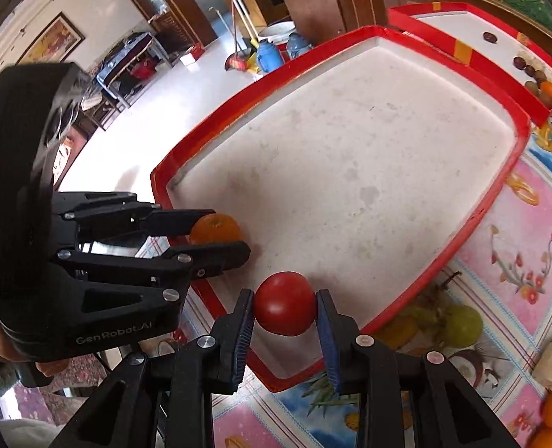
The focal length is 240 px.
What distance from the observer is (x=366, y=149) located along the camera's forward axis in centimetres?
16.7

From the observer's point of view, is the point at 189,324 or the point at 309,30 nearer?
the point at 189,324

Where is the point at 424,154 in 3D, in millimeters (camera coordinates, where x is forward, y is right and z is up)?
(151, 112, 54)

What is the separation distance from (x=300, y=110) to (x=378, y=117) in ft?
0.233

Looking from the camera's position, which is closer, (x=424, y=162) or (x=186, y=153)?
(x=424, y=162)

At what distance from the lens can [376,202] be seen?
151 mm

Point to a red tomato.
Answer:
[285,303]

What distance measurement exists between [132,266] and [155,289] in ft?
0.052

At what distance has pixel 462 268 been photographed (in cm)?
12.0

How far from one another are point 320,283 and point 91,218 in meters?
0.146

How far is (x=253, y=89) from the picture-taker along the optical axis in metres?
0.194

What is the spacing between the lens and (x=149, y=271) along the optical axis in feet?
0.299

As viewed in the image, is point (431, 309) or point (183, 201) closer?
point (431, 309)

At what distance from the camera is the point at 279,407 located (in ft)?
0.402

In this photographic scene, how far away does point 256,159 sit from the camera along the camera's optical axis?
7.65 inches

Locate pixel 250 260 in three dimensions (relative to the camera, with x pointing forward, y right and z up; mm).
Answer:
(163, -18, -25)

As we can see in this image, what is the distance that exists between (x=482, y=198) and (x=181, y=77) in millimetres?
3087

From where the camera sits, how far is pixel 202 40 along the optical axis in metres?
2.533

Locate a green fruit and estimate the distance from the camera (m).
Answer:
(462, 325), 0.092 m
